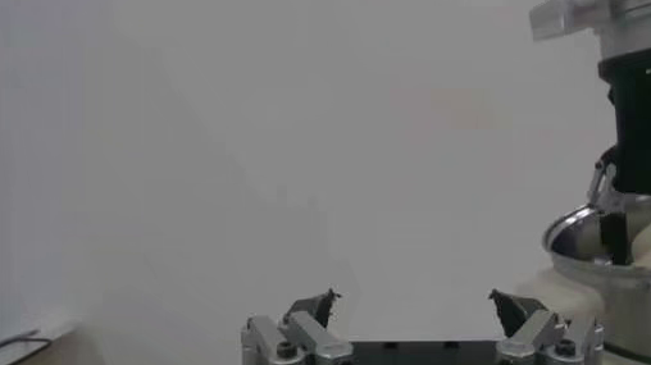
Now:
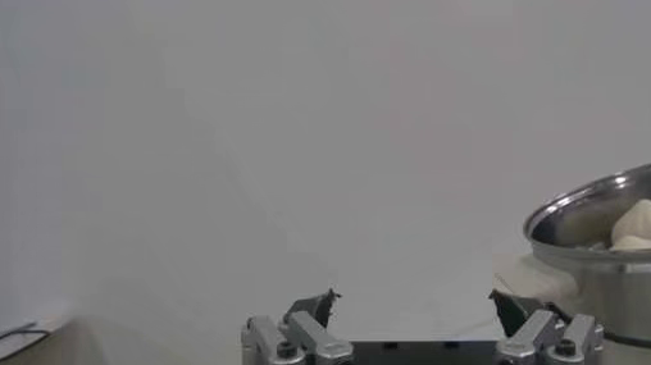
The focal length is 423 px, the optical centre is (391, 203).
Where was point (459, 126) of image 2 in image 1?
[470, 135]
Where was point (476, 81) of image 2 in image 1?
[487, 90]
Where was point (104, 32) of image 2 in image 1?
[114, 37]
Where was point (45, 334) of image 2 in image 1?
[47, 343]
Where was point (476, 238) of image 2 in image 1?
[485, 249]
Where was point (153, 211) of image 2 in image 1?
[159, 218]
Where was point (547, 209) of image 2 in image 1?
[567, 220]
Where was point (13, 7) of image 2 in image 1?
[24, 11]
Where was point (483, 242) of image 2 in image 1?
[493, 253]
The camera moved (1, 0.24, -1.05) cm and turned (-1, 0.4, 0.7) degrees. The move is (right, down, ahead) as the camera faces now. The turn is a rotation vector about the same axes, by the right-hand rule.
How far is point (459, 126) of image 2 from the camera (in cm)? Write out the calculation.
Same point in image 1: (470, 135)
Lens distortion: small
With the camera's turn undone = (470, 135) rotated by (1, -0.4, -0.7) degrees = (466, 127)
Shift in x = 466 - 459 = 7 px, too small to triangulate
Depth by eye ≈ 69.3 cm
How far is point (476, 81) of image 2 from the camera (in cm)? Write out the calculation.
Same point in image 1: (487, 90)
Lens distortion: small
With the camera's turn undone = (487, 90) rotated by (1, -0.4, -0.7) degrees = (483, 81)
Shift in x = 483 - 476 = 7 px, too small to triangulate
Depth by eye ≈ 68.5 cm
